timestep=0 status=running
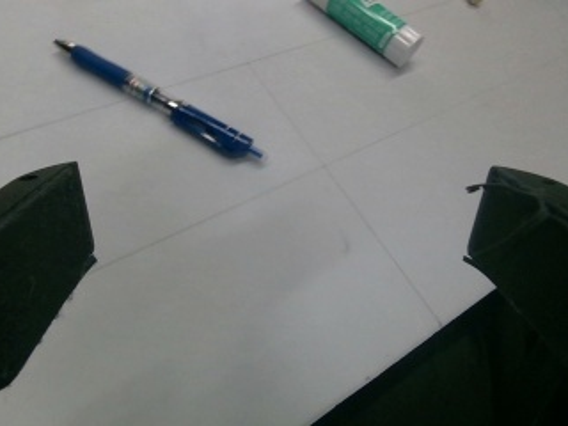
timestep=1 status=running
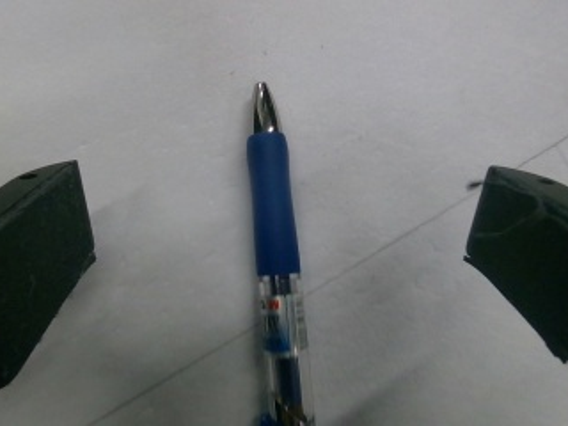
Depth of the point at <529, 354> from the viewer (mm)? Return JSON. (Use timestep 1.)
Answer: {"answer_mm": 121}
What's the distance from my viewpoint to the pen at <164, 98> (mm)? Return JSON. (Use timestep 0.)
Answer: {"answer_mm": 223}
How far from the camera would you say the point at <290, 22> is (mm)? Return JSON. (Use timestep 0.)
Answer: {"answer_mm": 290}
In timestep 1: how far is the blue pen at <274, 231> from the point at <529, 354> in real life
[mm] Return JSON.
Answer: {"answer_mm": 87}
